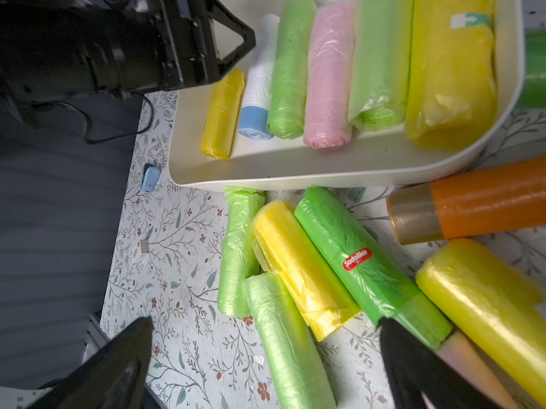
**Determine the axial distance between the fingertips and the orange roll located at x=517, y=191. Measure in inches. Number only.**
2.6

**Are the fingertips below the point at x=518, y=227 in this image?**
yes

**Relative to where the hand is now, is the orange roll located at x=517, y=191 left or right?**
right

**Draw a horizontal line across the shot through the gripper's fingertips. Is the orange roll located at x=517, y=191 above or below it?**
above

